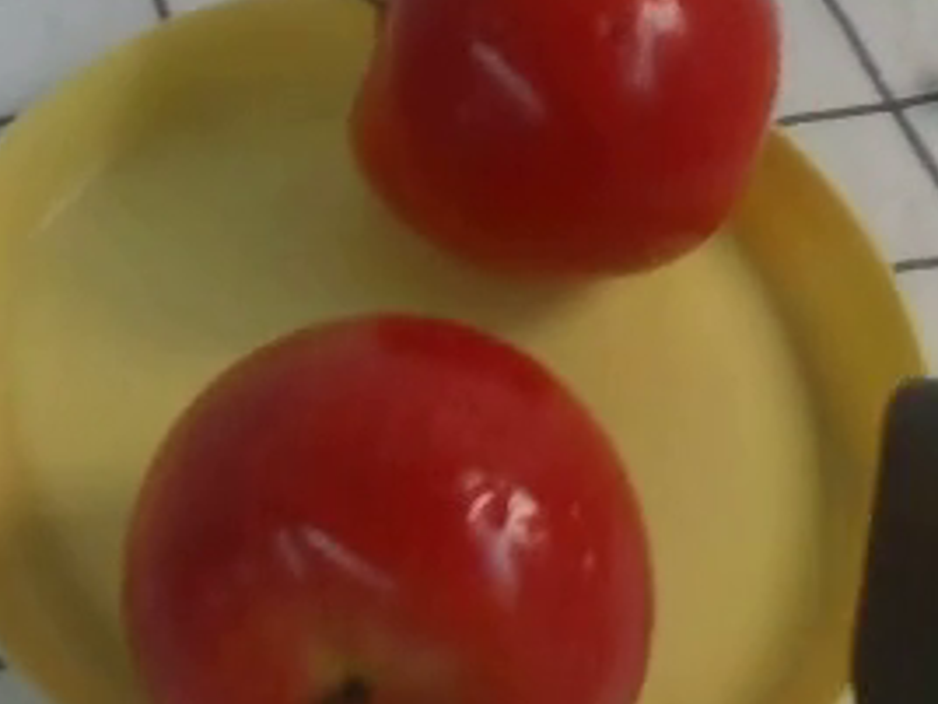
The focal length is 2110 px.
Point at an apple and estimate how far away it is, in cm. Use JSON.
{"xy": [386, 593], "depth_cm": 29.7}
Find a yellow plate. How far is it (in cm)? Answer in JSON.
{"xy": [169, 215], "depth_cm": 42.6}
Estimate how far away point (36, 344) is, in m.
0.408
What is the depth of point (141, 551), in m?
0.323
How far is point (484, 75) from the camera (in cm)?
35.7
